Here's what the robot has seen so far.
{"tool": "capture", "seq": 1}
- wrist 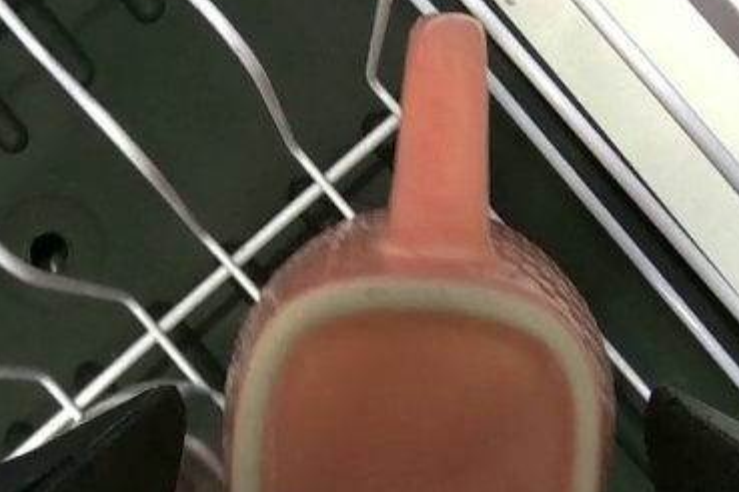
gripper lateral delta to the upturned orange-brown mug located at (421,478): right by 2 mm
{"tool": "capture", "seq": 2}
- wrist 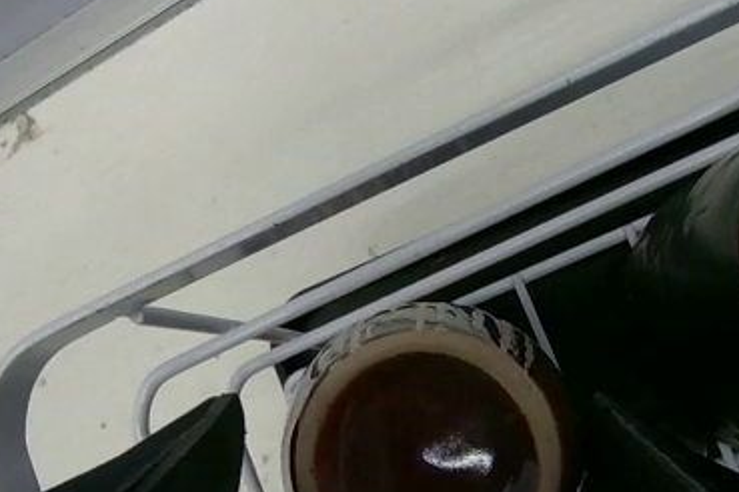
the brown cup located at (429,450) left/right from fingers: right by 4 mm
